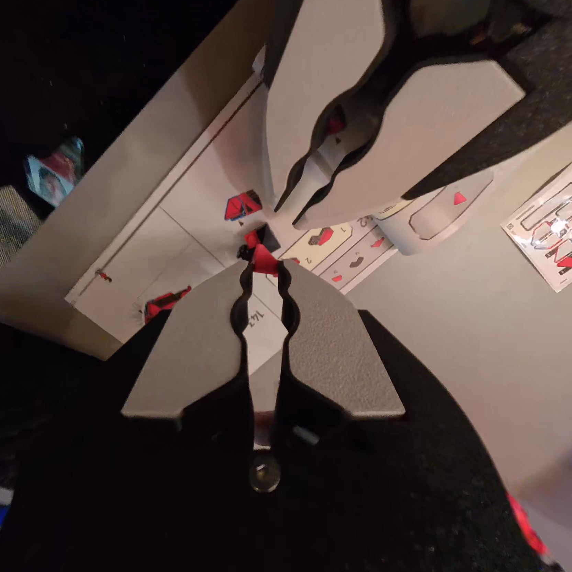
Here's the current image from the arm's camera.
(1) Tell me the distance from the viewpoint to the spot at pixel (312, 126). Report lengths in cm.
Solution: 10.1 cm
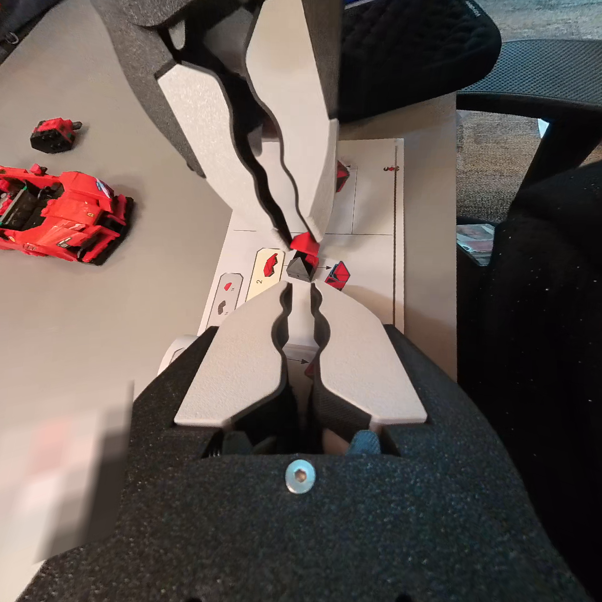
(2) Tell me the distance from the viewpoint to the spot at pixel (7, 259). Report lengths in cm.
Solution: 21.2 cm
